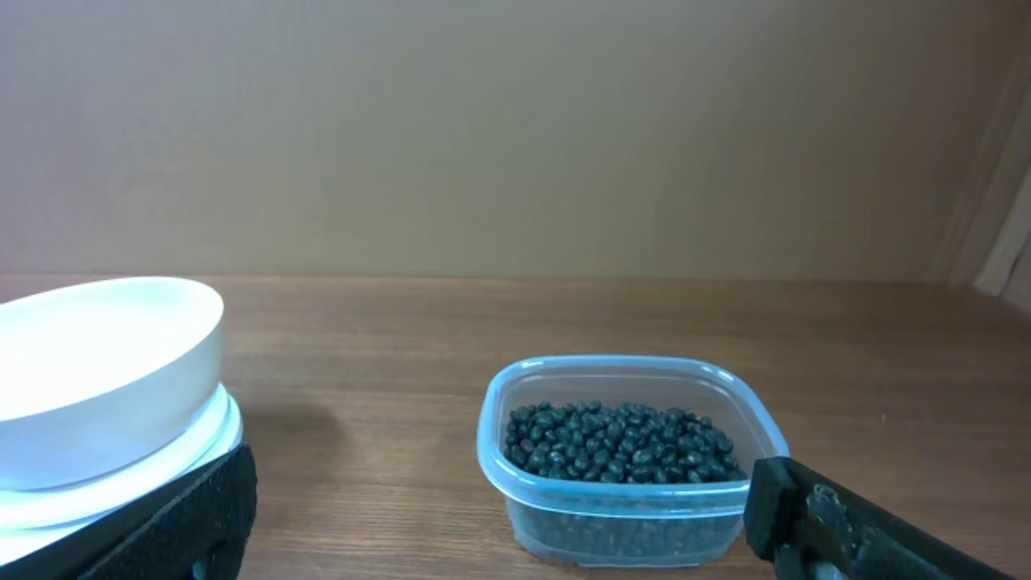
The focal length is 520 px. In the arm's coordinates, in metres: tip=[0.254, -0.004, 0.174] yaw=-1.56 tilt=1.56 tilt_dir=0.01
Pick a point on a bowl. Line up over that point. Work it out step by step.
Bowl: pixel (113, 340)
Where the gripper would land: below the image
Offset right in the image: about -0.295 m
Offset up in the image: about 0.255 m
Image right, in the arm's axes = (cos(yaw), sin(yaw)) = (cos(-1.56), sin(-1.56)) = (0.011, -1.000)
Image up, in the arm's axes = (-sin(yaw), cos(yaw)) = (1.000, 0.011)
Move = offset right * image right + offset up * image up = -0.295 * (0.011, -1.000) + 0.255 * (1.000, 0.011) = (0.252, 0.298) m
New position = tip + move = (0.254, -0.004) + (0.252, 0.298) = (0.506, 0.294) m
Length of the move = sqrt(0.252^2 + 0.298^2) = 0.390 m
Already lined up (within 0.02 m)? 0.390 >= 0.02, so no
